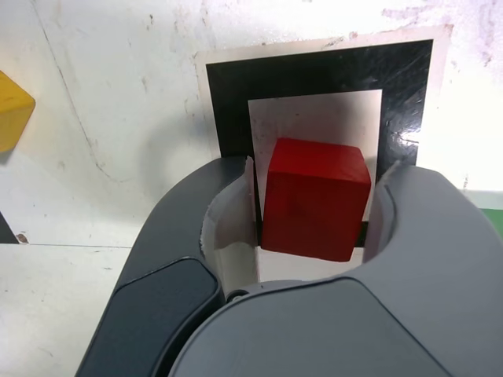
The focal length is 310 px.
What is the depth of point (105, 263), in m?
0.223
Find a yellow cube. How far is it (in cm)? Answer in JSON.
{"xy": [16, 102], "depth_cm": 16.0}
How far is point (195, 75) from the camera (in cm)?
14.7
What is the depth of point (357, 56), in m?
0.132
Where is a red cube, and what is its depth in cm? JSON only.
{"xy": [318, 181], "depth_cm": 11.9}
